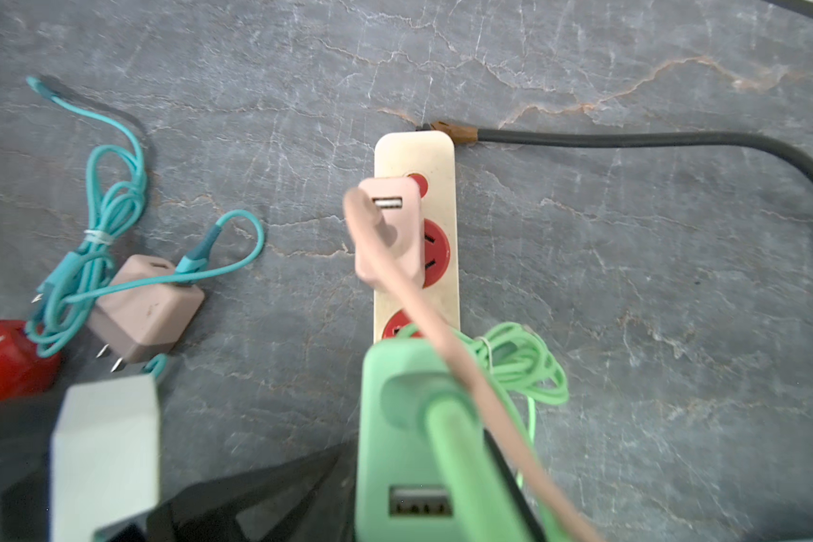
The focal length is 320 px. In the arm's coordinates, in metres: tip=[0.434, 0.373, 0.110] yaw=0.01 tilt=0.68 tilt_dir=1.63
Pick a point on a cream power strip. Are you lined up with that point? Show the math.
Cream power strip: at (412, 154)
Going straight down, the gripper lands at: (421, 447)
Error right in the picture: about -0.009 m
Error up in the picture: about 0.126 m
Picture right, in the arm's axes = (cos(yaw), sin(yaw)) = (cos(0.01), sin(0.01)) = (1.000, 0.010)
Picture up, in the arm's axes = (-sin(yaw), cos(yaw)) = (-0.010, 1.000)
Move = error right * picture right + error up * picture up = -0.009 * (1.000, 0.010) + 0.126 * (-0.010, 1.000) = (-0.010, 0.126) m
Goal = tip + move = (0.434, 0.373) + (-0.010, 0.126) = (0.424, 0.499) m
Length of the move = sqrt((-0.010)^2 + 0.126^2) = 0.126 m
Lined up (within 0.02 m)? 0.126 >= 0.02, so no
